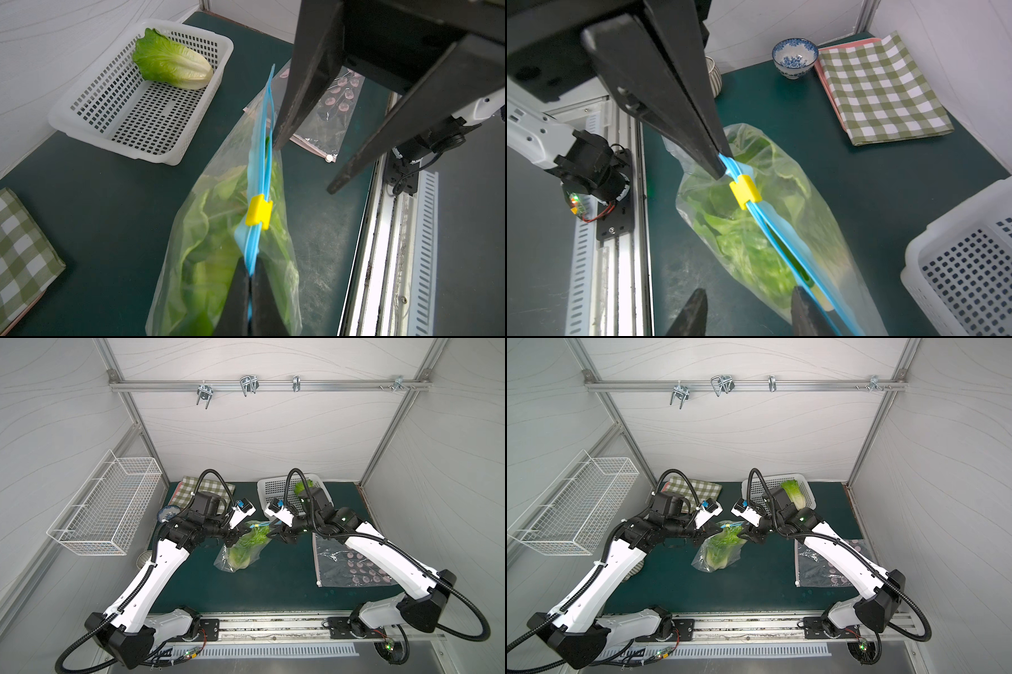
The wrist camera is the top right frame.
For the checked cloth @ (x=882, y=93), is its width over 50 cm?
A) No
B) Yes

A

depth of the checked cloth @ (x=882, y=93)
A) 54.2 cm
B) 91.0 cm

A

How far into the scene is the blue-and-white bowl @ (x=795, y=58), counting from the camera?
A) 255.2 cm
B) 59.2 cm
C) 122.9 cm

B

